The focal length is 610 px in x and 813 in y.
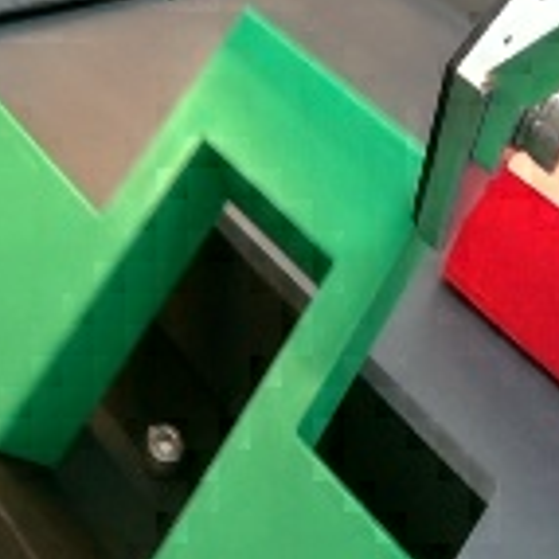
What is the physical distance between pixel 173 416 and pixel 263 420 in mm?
64

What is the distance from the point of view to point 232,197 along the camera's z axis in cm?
16.2

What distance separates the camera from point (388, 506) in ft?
0.542

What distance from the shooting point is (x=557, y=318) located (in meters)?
0.254

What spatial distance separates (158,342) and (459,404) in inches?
4.60

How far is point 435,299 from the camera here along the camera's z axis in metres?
0.273

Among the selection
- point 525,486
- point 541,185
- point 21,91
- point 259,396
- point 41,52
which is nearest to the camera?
point 259,396

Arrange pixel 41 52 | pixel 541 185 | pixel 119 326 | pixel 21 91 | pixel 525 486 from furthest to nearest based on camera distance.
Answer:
pixel 41 52 → pixel 21 91 → pixel 541 185 → pixel 525 486 → pixel 119 326

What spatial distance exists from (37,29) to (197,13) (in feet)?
0.342

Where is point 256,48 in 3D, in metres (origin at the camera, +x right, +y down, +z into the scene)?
(-0.006, -0.044, 0.151)

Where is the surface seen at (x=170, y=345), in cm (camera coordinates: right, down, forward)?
(-3.6, 1.6, 20.0)

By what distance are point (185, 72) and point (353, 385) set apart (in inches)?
8.15

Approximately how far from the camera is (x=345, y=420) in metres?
0.164

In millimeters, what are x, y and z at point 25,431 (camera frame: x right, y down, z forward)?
(-59, 27, 144)

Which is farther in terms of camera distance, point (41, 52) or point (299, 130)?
point (41, 52)

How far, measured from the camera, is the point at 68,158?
251 millimetres

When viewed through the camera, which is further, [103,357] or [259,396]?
[103,357]

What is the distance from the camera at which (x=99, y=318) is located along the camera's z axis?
14.8 centimetres

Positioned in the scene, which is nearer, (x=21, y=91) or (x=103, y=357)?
(x=103, y=357)

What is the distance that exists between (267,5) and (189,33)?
0.082 metres

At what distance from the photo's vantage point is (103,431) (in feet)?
0.575

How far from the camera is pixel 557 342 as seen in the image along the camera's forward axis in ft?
0.842
